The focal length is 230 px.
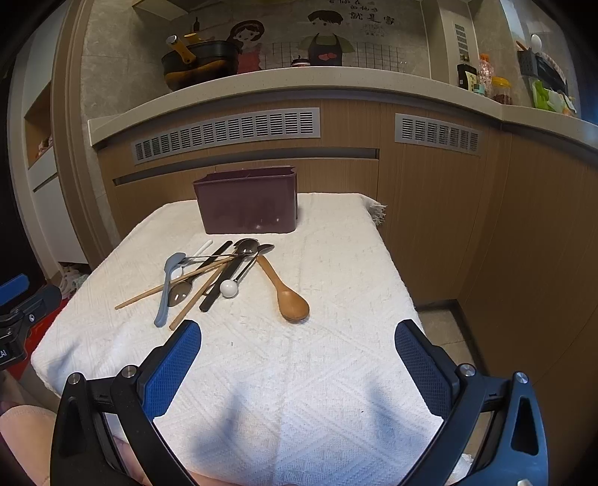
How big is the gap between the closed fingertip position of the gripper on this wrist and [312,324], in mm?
111

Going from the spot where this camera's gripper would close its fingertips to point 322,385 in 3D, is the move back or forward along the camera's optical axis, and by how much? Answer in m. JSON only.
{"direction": "forward", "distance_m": 0.043}

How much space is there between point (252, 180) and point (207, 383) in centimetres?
29.8

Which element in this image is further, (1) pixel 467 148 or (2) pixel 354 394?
(1) pixel 467 148

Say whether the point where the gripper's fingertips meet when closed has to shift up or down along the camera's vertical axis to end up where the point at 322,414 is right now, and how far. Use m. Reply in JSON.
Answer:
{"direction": "down", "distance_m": 0.090}

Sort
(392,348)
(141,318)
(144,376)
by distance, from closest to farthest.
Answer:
(144,376), (392,348), (141,318)

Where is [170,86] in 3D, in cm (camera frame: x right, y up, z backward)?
(-48.4, 63.8, -60.1)

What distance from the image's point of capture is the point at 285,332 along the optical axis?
225 millimetres

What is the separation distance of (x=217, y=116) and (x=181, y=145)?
138mm

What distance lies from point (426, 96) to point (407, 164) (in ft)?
0.65

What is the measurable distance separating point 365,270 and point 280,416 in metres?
0.22

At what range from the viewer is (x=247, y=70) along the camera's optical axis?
83.6 cm

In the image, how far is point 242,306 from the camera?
25.9cm

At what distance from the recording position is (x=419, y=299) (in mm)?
773

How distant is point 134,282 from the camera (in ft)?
0.99

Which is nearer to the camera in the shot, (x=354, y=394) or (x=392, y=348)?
(x=354, y=394)

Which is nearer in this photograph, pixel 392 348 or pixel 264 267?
pixel 392 348

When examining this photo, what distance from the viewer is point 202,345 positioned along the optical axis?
20.9cm

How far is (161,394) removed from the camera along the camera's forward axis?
6.4 cm

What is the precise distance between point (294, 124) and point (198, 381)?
55.3cm

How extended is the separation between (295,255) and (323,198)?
25.9 centimetres

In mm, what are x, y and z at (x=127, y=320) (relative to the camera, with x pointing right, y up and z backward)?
(-224, -88, -232)

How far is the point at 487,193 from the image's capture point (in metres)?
0.53

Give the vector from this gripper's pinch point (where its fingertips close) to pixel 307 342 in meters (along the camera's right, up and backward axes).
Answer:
(0.008, -0.050, -0.084)

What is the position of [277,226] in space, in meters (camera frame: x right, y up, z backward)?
(-0.036, 0.047, -0.400)

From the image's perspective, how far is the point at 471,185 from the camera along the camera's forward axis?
20.67 inches

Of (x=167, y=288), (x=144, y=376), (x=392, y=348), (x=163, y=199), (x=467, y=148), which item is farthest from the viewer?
(x=163, y=199)
